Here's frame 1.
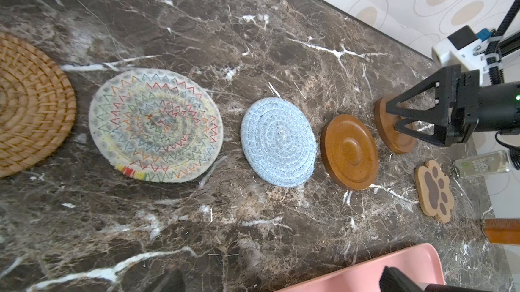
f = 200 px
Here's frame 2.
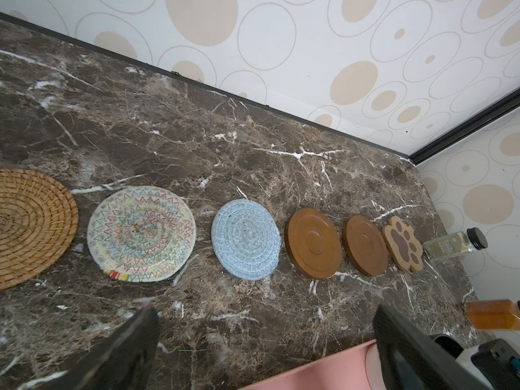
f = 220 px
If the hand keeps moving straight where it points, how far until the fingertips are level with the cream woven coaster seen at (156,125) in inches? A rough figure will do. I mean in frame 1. around 5 inches
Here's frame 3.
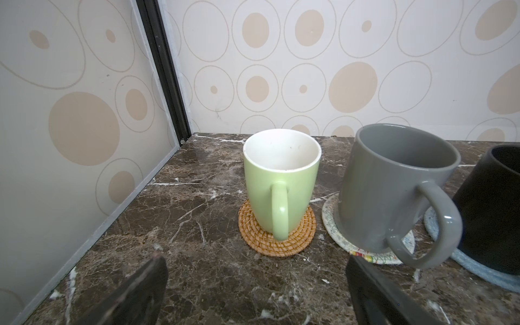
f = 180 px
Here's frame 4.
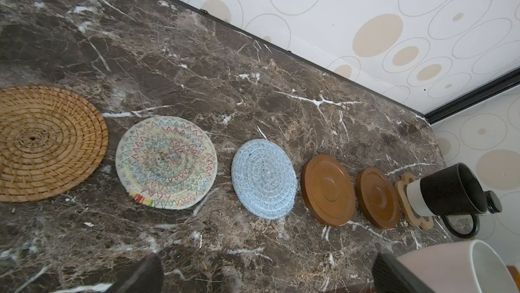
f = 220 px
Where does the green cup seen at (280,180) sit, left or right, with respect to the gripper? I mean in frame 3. right
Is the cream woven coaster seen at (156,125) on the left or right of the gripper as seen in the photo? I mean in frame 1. left
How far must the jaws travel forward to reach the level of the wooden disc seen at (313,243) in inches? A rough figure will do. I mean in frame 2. around 9 inches
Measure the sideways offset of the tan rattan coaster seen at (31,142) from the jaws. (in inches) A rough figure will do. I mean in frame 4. 8 inches left
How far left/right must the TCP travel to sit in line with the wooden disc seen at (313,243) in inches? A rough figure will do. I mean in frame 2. 3 inches right
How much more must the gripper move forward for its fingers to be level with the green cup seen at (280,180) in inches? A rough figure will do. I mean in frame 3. around 3 inches
